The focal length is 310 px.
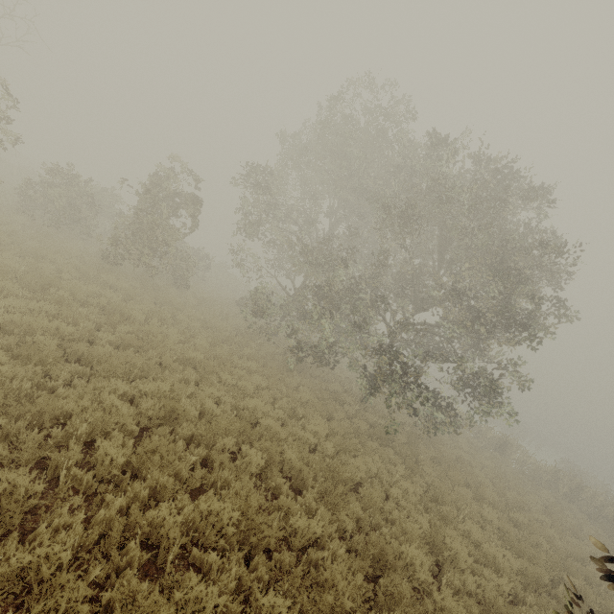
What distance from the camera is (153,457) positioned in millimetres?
4852

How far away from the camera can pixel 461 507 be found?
9.67 metres

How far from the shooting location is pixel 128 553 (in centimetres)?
374

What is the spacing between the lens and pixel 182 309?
597 inches

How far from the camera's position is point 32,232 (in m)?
13.8

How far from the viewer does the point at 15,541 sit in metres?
3.06

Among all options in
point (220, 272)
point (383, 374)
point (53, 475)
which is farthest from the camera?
point (220, 272)

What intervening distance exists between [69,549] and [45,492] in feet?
3.61

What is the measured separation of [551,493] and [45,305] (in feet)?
80.7

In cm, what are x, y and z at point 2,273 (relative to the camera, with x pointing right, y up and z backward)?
(-799, 87, -805)

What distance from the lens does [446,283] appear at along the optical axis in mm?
12883

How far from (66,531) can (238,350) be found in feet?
31.2

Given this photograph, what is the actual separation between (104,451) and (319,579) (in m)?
3.84

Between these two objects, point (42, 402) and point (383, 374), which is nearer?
point (42, 402)

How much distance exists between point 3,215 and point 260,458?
15256 mm

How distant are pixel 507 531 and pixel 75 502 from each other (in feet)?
40.2

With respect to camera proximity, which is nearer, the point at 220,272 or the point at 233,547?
the point at 233,547

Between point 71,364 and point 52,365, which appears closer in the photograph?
point 52,365

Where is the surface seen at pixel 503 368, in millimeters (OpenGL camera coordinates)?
(7674, -2420, -12008)

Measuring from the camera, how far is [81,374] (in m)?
6.72

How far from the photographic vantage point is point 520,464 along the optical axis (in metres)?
21.4

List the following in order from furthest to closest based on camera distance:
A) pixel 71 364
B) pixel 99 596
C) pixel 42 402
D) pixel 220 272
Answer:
1. pixel 220 272
2. pixel 71 364
3. pixel 42 402
4. pixel 99 596
